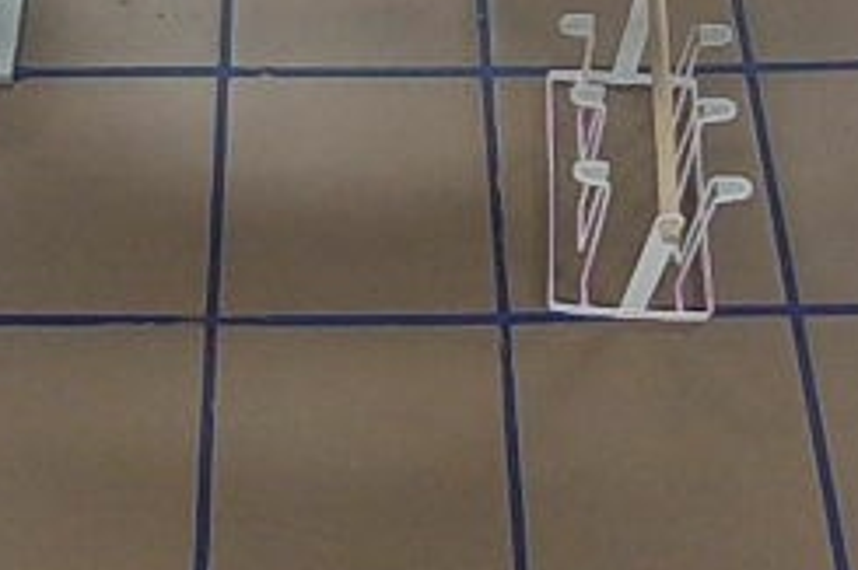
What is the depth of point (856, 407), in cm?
102.4
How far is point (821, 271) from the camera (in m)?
1.082
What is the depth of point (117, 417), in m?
1.023
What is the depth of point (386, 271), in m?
1.085
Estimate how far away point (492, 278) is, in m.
1.080
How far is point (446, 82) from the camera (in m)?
1.178
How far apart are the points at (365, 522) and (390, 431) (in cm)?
7.4
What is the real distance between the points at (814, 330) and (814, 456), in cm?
10.5
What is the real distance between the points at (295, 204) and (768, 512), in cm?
45.0
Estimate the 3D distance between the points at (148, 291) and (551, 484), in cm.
36.1
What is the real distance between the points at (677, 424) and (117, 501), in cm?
44.0
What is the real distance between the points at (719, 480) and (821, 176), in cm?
29.0
